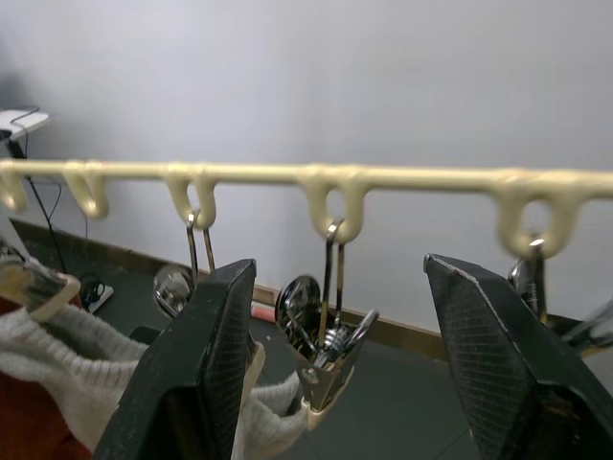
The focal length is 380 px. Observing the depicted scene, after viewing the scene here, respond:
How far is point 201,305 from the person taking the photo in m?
0.08

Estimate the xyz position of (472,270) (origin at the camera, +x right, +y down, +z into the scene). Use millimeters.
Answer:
(38, 10, 85)

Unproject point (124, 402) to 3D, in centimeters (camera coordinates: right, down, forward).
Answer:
(-3.0, 2.9, 6.1)

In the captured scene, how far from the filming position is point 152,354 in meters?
0.07

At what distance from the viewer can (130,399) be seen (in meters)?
0.06

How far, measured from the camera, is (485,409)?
2.87 inches

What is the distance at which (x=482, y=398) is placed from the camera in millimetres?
74

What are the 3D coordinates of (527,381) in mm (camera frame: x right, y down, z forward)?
(36, 25, 60)

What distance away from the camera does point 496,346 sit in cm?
6.8

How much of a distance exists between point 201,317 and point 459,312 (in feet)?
0.19

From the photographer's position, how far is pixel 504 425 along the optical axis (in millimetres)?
67

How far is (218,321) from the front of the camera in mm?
71

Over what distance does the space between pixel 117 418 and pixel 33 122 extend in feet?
3.55

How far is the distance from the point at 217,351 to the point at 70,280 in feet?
0.46

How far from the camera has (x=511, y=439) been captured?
0.214ft
